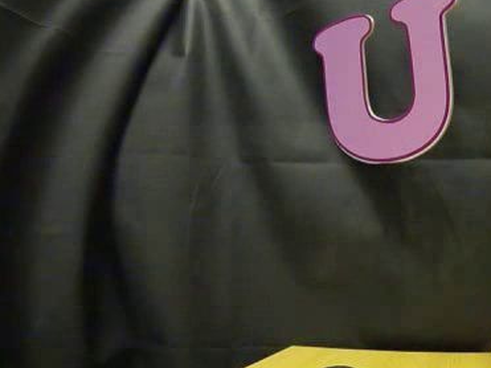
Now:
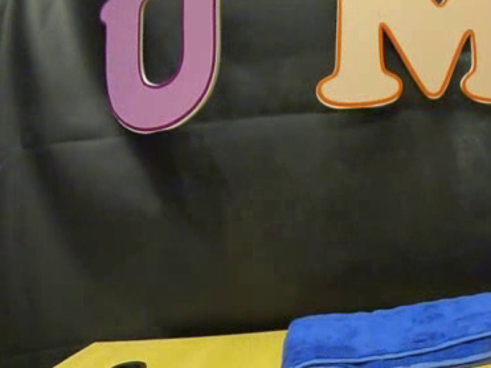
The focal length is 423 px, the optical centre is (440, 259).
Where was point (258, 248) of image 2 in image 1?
[475, 276]
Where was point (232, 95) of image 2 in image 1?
[458, 137]
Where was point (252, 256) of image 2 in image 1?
[467, 283]
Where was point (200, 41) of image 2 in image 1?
[431, 86]
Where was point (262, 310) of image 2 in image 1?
[469, 333]
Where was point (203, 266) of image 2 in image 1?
[418, 288]
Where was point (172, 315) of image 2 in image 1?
[379, 329]
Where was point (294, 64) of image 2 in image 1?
out of view
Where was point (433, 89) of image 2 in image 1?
out of view
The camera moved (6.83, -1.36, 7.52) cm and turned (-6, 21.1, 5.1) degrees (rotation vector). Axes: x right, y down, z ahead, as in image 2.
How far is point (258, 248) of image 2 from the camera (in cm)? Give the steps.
Match in image 1: (475, 276)
Lens distortion: too large to triangulate
Depth ~ 55.1 cm
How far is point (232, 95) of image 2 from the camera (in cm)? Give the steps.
Match in image 1: (458, 137)
Lens distortion: too large to triangulate
Depth ~ 49.2 cm
